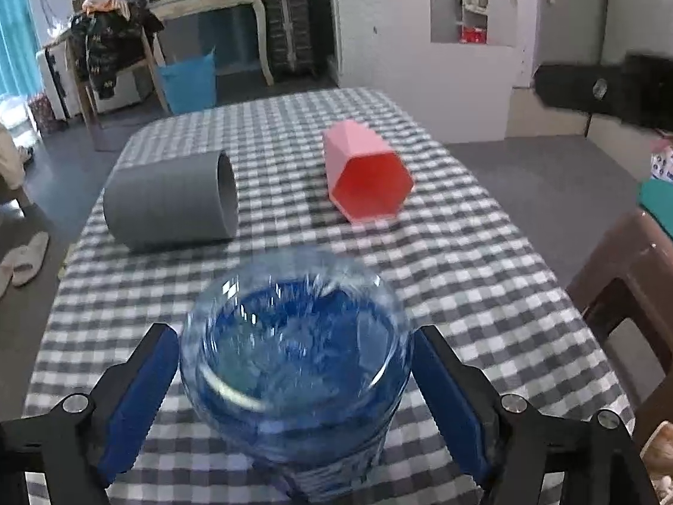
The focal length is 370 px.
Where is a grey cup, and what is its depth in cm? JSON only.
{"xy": [182, 200], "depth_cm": 25.7}
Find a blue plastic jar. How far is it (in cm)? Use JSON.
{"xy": [298, 356], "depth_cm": 9.5}
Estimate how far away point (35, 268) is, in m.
1.04
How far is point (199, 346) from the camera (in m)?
0.10
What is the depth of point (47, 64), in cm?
197.1
